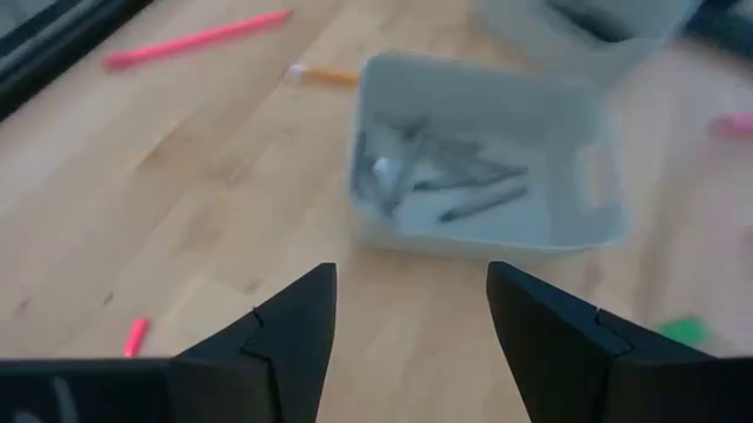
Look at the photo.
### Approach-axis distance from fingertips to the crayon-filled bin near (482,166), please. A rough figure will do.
10in

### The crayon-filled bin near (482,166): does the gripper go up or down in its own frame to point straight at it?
down

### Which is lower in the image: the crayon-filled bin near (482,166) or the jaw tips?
the jaw tips

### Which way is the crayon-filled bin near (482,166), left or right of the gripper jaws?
right

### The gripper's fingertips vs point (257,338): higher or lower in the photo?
higher

